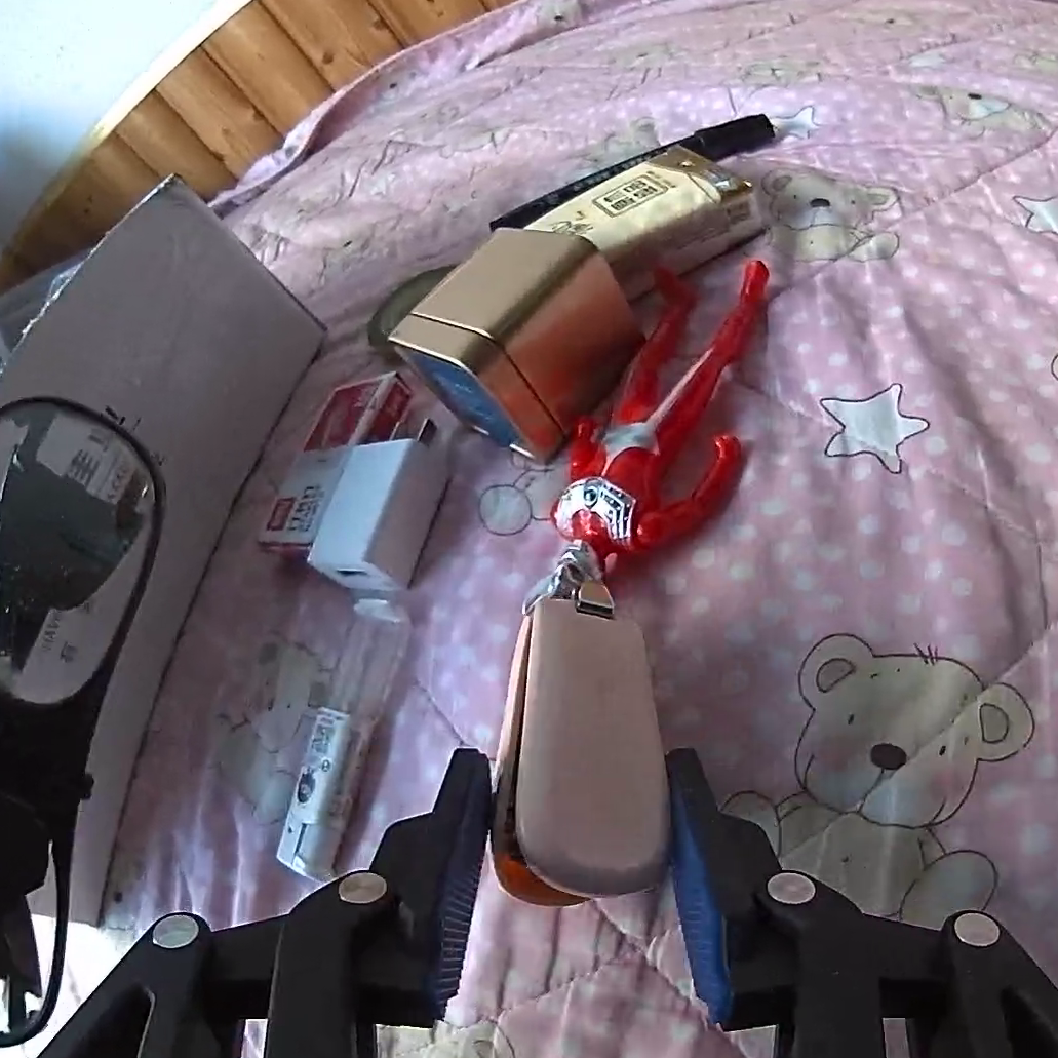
Input: Depth comparison between the pinkish-beige stapler at pixel column 587, row 735 and the gold packet at pixel column 659, row 206: which is farther?
(A) the gold packet (B) the pinkish-beige stapler
Output: (A) the gold packet
Input: For a 10 millimeters opening, is the pinkish-beige stapler at pixel column 587, row 735 narrow enough?
(A) No (B) Yes
Output: (A) No
Input: what is distance between the gold packet at pixel column 659, row 206 and the pinkish-beige stapler at pixel column 587, row 735
(A) 169 millimeters (B) 293 millimeters (C) 507 millimeters (D) 98 millimeters
Output: (A) 169 millimeters
